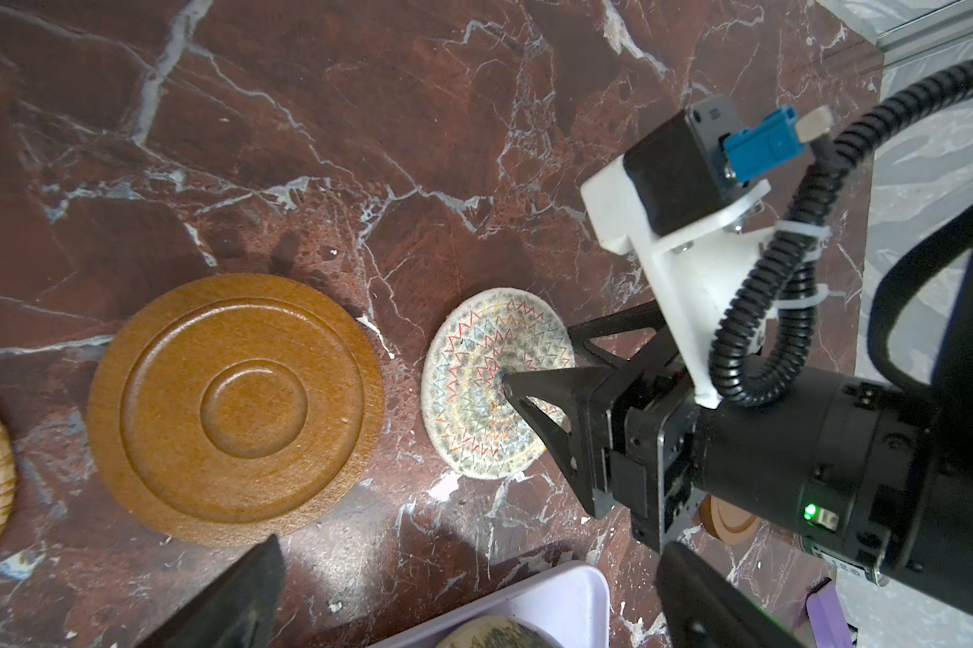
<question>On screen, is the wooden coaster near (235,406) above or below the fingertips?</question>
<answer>In the shot, the wooden coaster near (235,406) is above the fingertips.</answer>
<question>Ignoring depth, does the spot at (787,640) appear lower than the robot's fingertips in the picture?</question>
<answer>Yes.</answer>
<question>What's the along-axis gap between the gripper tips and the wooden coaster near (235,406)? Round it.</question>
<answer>Around 7 centimetres to go.</answer>
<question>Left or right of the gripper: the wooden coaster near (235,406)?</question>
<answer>My answer: left.</answer>
